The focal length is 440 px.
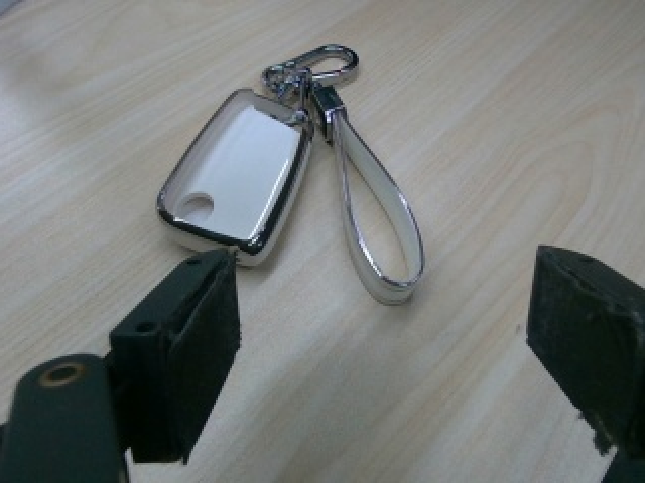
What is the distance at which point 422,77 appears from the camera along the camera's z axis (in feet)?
0.649

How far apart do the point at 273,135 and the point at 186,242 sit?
1.98 inches

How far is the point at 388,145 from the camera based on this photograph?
6.99 inches

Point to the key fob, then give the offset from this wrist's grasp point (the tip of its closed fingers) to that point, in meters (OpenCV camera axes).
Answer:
[238, 176], offset (-0.046, -0.030, 0.042)

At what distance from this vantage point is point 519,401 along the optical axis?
12.9cm

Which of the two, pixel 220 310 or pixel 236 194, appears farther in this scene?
pixel 236 194

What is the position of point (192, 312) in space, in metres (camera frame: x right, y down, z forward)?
(-0.022, 0.012, 0.077)

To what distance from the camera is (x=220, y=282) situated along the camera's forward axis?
89 mm

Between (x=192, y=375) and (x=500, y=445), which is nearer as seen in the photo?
(x=192, y=375)

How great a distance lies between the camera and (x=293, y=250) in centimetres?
15.4

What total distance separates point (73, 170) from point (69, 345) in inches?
2.70

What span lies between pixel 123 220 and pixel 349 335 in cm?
8.9

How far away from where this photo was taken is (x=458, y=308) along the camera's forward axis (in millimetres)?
144

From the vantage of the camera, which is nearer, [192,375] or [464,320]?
[192,375]

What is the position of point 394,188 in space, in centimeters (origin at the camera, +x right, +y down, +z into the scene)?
(2.6, -1.9, 15.6)

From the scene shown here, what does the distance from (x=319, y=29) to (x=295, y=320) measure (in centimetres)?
14.7

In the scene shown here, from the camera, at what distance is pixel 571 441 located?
12.4 cm

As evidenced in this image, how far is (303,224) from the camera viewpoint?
0.522 ft
